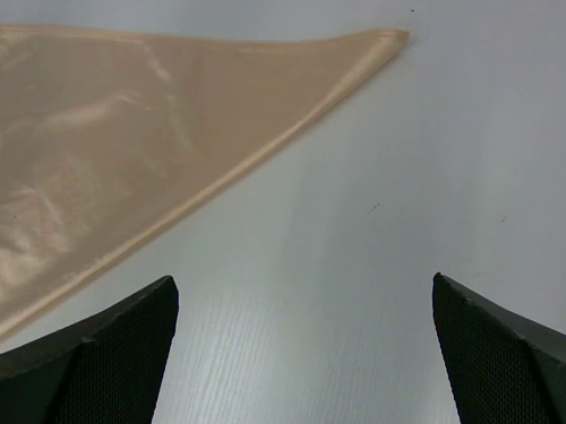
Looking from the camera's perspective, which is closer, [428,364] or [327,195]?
[428,364]

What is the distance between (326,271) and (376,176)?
0.094 metres

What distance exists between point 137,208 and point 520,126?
358 millimetres

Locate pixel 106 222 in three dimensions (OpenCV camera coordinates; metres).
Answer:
(-0.172, 0.010, 0.443)

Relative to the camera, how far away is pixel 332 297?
1.210ft

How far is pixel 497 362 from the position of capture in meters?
0.094

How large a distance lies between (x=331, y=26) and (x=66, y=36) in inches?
12.16

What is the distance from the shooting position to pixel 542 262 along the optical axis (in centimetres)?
33.4

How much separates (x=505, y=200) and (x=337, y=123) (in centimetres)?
16.1

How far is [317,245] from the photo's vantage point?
384mm

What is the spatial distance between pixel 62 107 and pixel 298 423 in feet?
1.334

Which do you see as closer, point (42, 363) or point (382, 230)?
point (42, 363)

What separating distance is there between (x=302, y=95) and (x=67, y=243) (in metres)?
0.274

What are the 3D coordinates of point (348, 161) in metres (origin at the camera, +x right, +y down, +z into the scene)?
(0.059, -0.046, 0.398)

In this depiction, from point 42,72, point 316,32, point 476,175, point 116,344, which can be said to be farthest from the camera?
point 42,72

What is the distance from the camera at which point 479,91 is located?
38.4 cm

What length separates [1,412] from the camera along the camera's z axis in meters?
0.066

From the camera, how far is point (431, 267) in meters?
0.355

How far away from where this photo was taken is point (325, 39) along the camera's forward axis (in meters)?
0.436

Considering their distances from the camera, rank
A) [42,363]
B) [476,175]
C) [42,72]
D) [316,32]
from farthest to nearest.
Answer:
1. [42,72]
2. [316,32]
3. [476,175]
4. [42,363]

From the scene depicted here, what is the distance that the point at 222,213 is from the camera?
41.5 cm

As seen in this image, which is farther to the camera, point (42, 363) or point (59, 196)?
point (59, 196)

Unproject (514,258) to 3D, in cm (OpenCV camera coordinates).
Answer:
(18.5, 3.7, 34.1)
